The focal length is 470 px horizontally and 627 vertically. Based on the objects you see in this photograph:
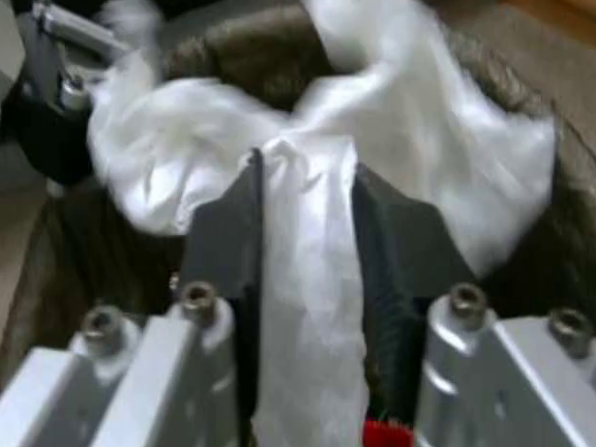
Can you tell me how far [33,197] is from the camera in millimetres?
802

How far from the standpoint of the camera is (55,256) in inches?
9.26

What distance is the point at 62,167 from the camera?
0.22 meters

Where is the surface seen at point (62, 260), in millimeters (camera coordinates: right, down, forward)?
(-122, 15, 238)

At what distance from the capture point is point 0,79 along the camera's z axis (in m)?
0.19

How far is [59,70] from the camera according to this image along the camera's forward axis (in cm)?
21.6

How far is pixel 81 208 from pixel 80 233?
0.01m

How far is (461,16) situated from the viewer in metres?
1.06

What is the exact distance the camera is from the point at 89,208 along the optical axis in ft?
0.79

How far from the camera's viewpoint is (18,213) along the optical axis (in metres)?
0.79

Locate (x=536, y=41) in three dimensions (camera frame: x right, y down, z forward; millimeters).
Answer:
(489, -281, 982)

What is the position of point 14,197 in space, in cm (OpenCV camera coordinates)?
(-50.4, -3.4, 81.1)

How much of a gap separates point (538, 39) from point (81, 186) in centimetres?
100.4

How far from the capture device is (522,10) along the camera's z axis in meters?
1.05
